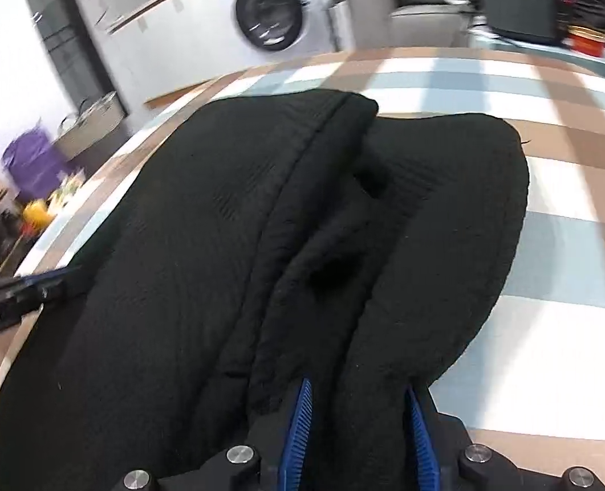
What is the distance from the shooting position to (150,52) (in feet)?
7.94

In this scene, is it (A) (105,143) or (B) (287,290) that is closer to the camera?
(B) (287,290)

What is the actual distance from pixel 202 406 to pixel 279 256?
0.06 metres

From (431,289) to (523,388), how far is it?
53 millimetres

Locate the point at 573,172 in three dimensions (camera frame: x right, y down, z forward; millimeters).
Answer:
(172, -57, 178)

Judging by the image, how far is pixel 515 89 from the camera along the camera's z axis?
28.2cm

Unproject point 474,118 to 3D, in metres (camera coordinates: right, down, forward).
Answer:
(0.098, -0.081, 0.184)

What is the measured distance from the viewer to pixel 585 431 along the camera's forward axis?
83 millimetres

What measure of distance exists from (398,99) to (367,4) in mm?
1588

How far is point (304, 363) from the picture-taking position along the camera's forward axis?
117 mm

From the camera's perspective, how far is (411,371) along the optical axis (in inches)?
4.18

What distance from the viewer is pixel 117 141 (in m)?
1.74

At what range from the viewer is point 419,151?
0.568ft

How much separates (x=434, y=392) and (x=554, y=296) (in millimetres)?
71

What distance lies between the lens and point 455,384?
0.12 metres

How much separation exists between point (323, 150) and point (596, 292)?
0.467ft

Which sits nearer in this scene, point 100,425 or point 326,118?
point 100,425

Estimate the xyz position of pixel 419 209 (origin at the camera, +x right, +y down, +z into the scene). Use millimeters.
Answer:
(51, -17, 150)

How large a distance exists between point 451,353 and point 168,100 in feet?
10.73

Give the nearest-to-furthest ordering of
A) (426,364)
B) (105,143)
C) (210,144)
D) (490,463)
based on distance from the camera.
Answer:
(490,463), (426,364), (210,144), (105,143)

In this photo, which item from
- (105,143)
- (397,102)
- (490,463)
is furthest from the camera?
(105,143)

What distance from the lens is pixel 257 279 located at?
130 millimetres

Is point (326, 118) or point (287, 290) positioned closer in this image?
point (287, 290)
